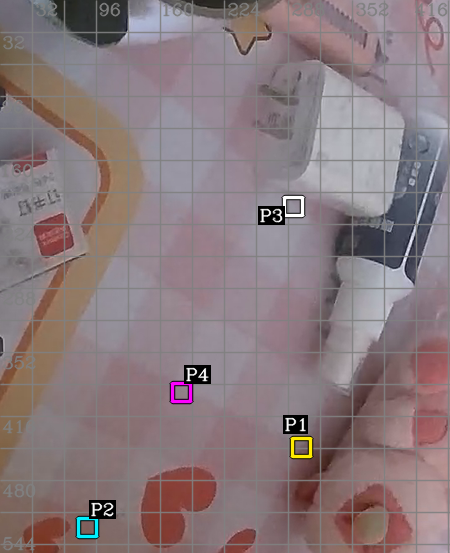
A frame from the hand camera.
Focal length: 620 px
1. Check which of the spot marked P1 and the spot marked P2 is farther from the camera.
spot marked P1
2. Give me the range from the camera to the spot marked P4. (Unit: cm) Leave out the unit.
21.3
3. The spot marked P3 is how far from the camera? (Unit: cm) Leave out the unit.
23.6
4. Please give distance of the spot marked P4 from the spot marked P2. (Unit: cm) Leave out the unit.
5.7
